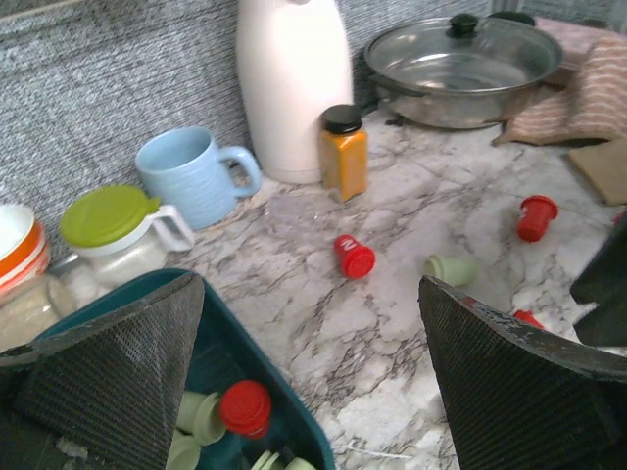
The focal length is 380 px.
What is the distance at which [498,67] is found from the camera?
607 millimetres

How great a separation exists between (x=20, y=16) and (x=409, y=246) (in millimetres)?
437

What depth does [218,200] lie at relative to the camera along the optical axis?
44.0cm

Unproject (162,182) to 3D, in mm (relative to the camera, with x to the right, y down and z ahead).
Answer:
(-158, -56, 401)

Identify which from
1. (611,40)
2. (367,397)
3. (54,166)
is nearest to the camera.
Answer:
(367,397)

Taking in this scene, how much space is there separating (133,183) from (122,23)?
0.617 ft

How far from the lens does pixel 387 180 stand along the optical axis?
494 mm

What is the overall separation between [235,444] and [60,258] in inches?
12.86

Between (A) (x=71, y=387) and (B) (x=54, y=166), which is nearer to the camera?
(A) (x=71, y=387)

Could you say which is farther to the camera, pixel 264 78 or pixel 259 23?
pixel 264 78

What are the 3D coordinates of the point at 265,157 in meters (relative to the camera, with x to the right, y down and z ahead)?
(-0.060, -0.101, 0.489)

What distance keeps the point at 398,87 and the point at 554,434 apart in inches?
19.48

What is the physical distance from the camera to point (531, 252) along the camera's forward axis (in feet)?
1.293

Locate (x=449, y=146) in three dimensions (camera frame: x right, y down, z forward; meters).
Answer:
(0.189, -0.125, 0.532)

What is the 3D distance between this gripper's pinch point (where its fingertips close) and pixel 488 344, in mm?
77

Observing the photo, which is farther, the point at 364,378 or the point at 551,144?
the point at 551,144

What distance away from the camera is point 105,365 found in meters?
0.084

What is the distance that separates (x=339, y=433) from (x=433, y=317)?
0.202m

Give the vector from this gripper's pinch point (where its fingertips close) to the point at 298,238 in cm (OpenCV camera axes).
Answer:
(-1.1, -1.6, 28.6)

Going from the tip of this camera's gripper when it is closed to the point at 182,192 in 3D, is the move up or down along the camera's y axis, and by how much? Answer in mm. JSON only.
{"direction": "up", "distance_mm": 65}

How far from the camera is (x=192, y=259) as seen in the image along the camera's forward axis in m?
0.429

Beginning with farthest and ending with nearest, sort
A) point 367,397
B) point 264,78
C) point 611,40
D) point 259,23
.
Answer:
point 611,40 → point 264,78 → point 259,23 → point 367,397

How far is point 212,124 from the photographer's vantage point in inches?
21.11

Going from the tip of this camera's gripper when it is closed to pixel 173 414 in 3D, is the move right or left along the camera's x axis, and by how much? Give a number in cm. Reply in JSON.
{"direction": "left", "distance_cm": 3.8}

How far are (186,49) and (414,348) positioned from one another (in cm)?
42.7

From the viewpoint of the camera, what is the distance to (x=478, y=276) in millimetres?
379

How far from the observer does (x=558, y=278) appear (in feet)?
1.210
